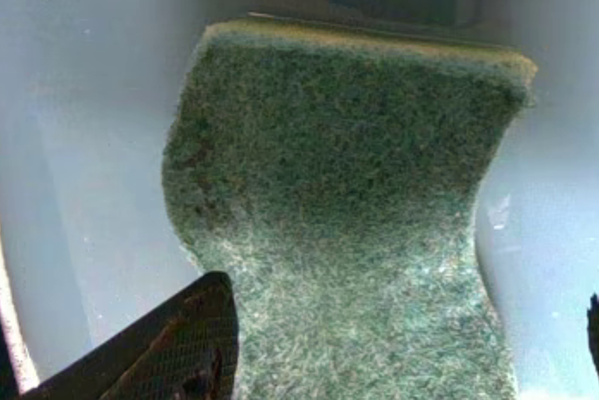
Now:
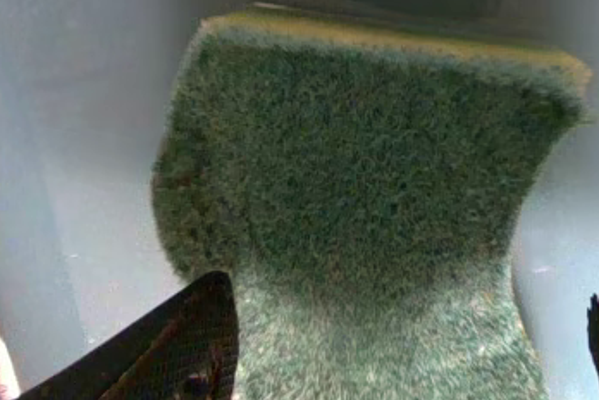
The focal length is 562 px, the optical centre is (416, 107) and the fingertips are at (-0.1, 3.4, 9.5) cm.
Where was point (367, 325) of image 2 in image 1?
[349, 286]
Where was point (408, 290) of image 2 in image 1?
[384, 255]
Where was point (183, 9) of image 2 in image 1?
[188, 15]
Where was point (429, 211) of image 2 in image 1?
[401, 185]
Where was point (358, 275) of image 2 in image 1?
[341, 241]
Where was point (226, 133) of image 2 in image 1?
[227, 121]
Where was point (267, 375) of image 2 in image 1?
[262, 337]
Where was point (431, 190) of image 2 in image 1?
[402, 167]
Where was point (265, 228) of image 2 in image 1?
[261, 203]
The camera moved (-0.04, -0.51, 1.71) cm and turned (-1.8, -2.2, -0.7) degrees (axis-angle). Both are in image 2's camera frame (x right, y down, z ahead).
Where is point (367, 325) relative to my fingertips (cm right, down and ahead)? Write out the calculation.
Same point in image 1: (349, 286)
Lens distortion: small
With the camera's turn undone = (349, 286) rotated by (1.8, 2.2, 0.7) degrees = (369, 265)
Parallax in y = 265 - 325 = -60 px
Pixels from centre = 265 - 107 = 158 px
Depth = (focal length * move down - pixels from centre * move ahead) / parallax = (562 * (-0.51) - 158 * 1.71) / (-60) = (-286.62 - 270.18) / (-60) = -556.8 / (-60) = 9.3 cm
Right of the camera = (x - centre x) * depth / focal length = (367 - 416) * 9.3 / 562 = -0.8 cm
Down from the camera = (y - centre y) * depth / focal length = (325 - 107) * 9.3 / 562 = 3.6 cm
Offset = (right, down, depth) - fingertips = (-0.8, 3.6, 9.3) - (-0.1, 3.4, 9.5) = (-0.7, 0.2, -0.2) cm
Would closing now pinch that exact spot? yes
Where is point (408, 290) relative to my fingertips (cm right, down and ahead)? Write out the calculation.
Same point in image 1: (384, 255)
Lens distortion: small
With the camera's turn undone = (384, 255) rotated by (1.8, 2.2, 0.7) degrees = (404, 236)
Parallax in y = 236 - 290 = -54 px
Pixels from centre = 236 - 107 = 129 px
Depth = (focal length * move down - pixels from centre * move ahead) / parallax = (562 * (-0.51) - 129 * 1.71) / (-54) = (-286.62 - 220.59) / (-54) = -507.21 / (-54) = 9.4 cm
Right of the camera = (x - centre x) * depth / focal length = (408 - 416) * 9.4 / 562 = -0.1 cm
Down from the camera = (y - centre y) * depth / focal length = (290 - 107) * 9.4 / 562 = 3.1 cm
Offset = (right, down, depth) - fingertips = (-0.1, 3.1, 9.4) - (-0.1, 3.4, 9.5) = (0.0, -0.3, -0.1) cm
Would closing now pinch that exact spot? yes
